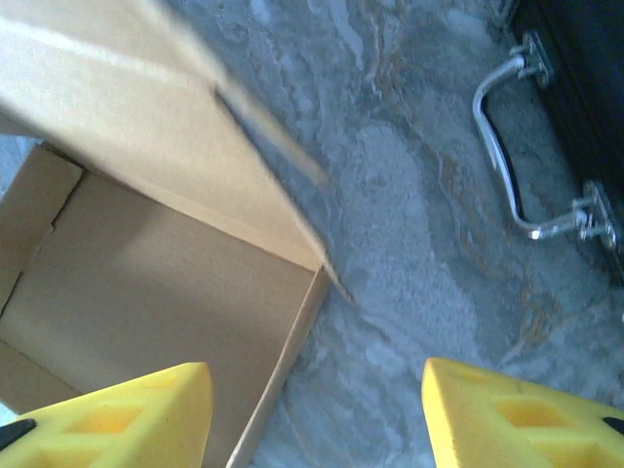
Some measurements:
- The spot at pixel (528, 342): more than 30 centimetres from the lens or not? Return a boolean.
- false
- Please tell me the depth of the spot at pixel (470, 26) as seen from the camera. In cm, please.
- 25.8 centimetres
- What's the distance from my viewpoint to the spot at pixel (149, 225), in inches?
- 10.6 inches
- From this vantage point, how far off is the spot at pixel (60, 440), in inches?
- 2.3 inches
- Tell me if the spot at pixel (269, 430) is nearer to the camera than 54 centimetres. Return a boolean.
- true
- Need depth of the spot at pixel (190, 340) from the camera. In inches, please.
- 9.6 inches
